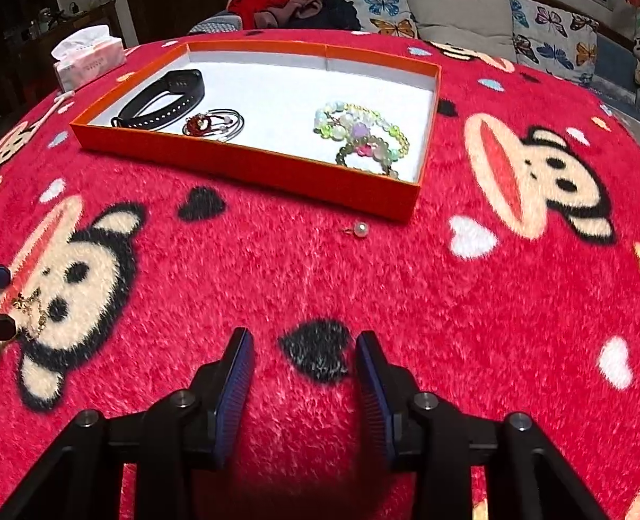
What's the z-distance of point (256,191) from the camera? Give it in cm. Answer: roughly 20.0 centimetres
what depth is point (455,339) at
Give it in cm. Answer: roughly 14.0 centimetres
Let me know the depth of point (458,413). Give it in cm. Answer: roughly 7.4 centimetres
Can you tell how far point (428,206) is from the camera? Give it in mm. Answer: roughly 191 millimetres
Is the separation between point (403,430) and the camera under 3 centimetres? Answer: no
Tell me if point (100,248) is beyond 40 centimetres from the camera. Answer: no
